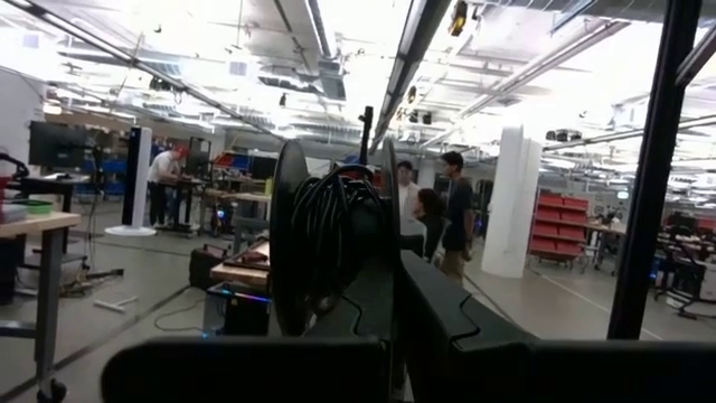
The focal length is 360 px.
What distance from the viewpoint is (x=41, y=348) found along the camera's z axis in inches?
71.20

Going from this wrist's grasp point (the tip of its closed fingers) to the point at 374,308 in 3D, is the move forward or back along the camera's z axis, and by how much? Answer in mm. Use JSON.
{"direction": "back", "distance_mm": 41}

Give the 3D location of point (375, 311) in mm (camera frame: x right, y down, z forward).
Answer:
(3, 20, 67)

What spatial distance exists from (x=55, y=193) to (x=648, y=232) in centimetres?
424.6

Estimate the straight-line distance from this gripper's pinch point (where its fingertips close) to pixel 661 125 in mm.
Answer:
681

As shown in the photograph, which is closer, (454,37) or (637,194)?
(637,194)

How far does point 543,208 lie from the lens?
19.453 feet

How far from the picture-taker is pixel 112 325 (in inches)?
108.74

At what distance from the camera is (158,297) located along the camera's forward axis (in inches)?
133.45

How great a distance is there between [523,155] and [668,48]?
5.18 meters

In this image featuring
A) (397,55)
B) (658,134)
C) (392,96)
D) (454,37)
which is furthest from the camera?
(392,96)

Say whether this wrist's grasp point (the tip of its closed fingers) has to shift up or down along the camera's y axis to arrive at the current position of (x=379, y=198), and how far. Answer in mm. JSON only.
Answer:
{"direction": "up", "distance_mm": 21}

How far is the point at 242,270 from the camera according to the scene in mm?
2138

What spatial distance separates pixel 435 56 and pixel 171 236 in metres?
4.54

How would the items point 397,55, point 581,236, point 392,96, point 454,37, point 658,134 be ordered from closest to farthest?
1. point 658,134
2. point 397,55
3. point 454,37
4. point 392,96
5. point 581,236

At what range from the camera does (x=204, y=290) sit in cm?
369.7

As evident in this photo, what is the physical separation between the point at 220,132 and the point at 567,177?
564.5 centimetres

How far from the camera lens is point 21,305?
8.979ft

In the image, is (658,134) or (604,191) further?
(604,191)

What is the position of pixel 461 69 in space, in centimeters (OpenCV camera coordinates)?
(136.4, -181.3, 486.6)

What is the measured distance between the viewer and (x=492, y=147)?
5813mm

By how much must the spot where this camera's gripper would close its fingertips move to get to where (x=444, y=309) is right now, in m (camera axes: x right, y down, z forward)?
(0.006, 0.001, -0.041)

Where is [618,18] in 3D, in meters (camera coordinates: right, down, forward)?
(1.755, -1.265, 2.437)

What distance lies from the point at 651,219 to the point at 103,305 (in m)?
3.73

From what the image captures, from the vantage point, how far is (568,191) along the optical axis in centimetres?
587.2

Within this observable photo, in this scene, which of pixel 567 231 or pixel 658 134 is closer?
pixel 658 134
